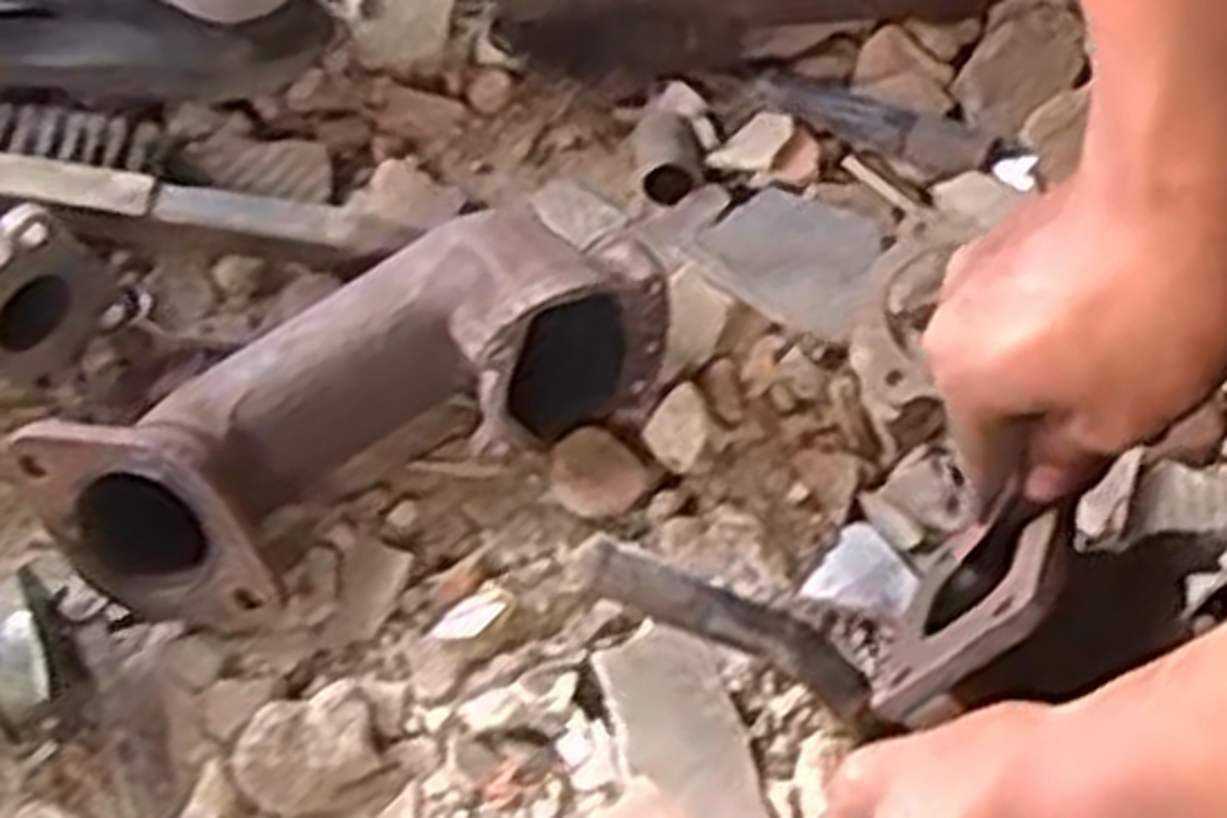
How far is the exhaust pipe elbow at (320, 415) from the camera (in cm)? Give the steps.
Edges: (67, 558), (660, 273)
True size: about 25.6 cm
Size in the image = sqrt((660 - 67)^2 + (558 - 273)^2) = 658 px
Focal length: about 1620 px
Depth = focal length * true size / size in the image = 1620 * 25.6 / 658 = 63.0 cm
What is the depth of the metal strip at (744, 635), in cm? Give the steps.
Edges: (586, 548), (871, 699)
True size: about 9.6 cm
Size in the image = sqrt((871 - 586)^2 + (699 - 548)^2) = 323 px
Depth = focal length * true size / size in the image = 1620 * 9.6 / 323 = 48.1 cm
